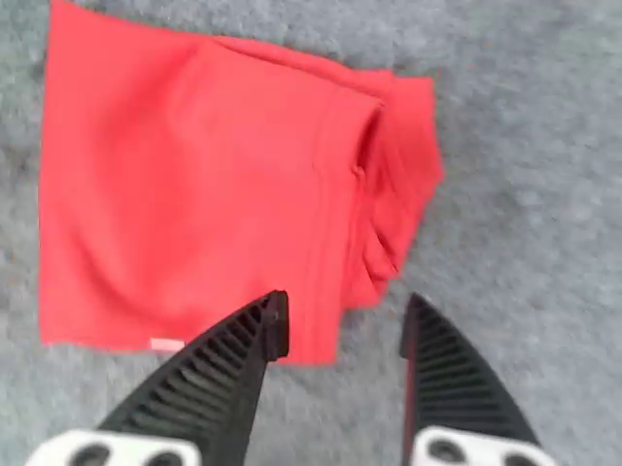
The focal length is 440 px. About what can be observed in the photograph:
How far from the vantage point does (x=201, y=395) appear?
8.9cm

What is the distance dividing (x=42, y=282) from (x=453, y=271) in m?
0.21

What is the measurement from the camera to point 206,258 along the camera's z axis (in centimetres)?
22.2

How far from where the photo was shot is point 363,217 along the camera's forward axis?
0.719 feet

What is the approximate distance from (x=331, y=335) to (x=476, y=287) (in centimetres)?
8.4

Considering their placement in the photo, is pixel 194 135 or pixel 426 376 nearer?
pixel 426 376

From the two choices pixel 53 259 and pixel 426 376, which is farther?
pixel 53 259

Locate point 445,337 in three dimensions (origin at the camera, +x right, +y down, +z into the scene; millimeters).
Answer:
(33, 26, 107)

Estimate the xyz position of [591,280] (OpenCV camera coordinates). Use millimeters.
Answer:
(160, 28, 250)

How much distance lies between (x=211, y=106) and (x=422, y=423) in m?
0.17

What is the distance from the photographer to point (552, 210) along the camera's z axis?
0.794ft

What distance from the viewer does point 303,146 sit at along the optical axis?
209 millimetres

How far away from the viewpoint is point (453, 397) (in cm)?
8.8

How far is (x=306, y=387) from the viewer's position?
245mm

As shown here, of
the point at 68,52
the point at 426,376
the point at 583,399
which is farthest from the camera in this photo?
the point at 583,399

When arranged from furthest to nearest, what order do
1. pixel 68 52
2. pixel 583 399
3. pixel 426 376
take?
pixel 583 399 > pixel 68 52 > pixel 426 376

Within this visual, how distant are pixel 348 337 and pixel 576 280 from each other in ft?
0.43

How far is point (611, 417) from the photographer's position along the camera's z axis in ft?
0.85

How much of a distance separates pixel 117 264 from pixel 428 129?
0.17 meters

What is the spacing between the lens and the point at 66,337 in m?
0.22

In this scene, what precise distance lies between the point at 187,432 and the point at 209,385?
0.01 meters

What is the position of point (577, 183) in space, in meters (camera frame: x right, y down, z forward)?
(0.148, -0.026, 0.244)

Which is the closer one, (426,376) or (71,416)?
(426,376)
